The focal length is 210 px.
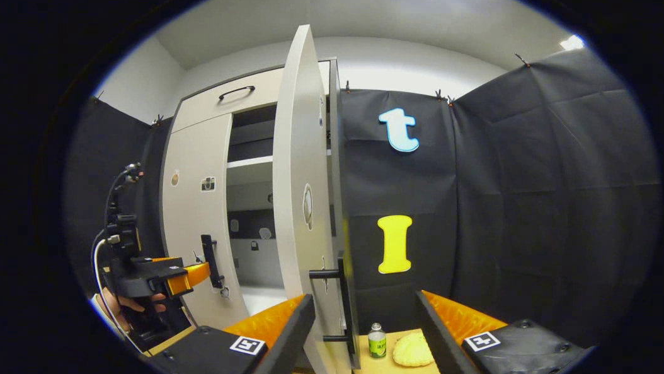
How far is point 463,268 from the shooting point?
36.3cm

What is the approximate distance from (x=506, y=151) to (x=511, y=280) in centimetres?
30.2

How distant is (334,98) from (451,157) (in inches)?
15.10

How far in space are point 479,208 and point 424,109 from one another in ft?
1.10

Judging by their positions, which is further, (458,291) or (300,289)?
(458,291)

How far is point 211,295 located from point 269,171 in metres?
0.20

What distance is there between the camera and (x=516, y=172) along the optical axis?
267mm

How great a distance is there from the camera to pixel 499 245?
0.938 feet

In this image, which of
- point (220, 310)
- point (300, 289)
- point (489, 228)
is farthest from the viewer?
point (489, 228)

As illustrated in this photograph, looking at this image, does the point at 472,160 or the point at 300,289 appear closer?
the point at 300,289

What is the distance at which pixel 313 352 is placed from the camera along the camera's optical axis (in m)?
0.06

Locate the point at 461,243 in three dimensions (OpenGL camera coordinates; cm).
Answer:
(30.2, -14.6, -38.6)

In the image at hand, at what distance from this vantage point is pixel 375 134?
1.512 ft

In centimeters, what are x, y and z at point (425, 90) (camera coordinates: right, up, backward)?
(29.1, 37.3, -54.7)

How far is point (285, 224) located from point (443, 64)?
965mm

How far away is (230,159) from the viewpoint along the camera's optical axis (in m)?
0.35

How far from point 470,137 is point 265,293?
22.93 inches

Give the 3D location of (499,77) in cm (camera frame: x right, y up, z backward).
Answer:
(37.3, 31.6, -28.1)

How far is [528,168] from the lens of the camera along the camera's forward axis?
0.24 meters

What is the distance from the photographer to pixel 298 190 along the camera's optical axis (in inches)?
3.14

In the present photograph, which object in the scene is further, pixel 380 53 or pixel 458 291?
pixel 380 53

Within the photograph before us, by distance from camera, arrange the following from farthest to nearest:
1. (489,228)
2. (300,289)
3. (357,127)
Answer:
(357,127) → (489,228) → (300,289)

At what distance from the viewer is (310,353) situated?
0.203ft
